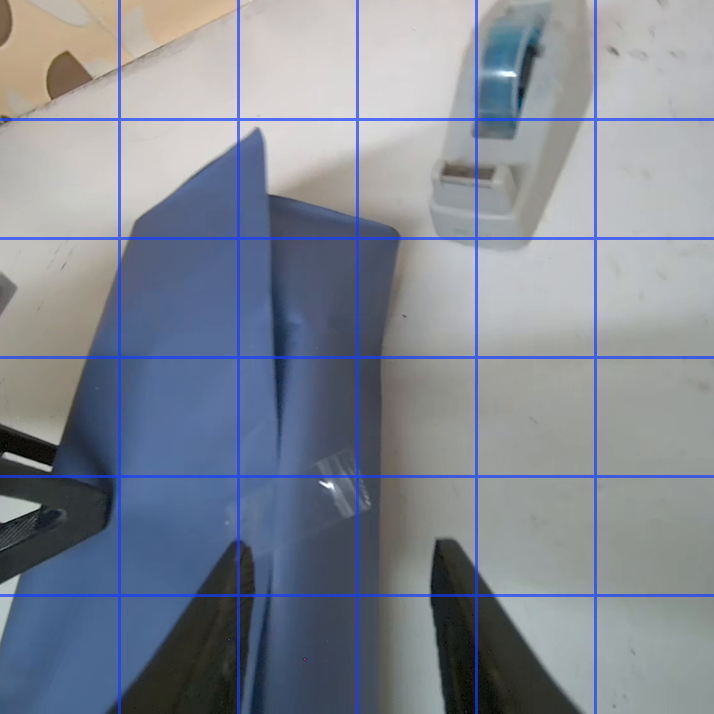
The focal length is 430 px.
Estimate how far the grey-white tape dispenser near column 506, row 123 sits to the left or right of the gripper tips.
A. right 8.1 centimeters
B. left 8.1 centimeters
A. right 8.1 centimeters
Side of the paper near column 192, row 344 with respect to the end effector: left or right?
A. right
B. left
B. left
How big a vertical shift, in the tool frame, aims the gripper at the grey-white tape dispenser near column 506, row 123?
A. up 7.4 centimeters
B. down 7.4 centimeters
A. up 7.4 centimeters
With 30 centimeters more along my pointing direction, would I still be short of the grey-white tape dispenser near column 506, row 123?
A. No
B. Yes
A. No
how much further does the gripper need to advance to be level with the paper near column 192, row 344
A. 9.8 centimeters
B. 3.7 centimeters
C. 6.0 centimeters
A. 9.8 centimeters
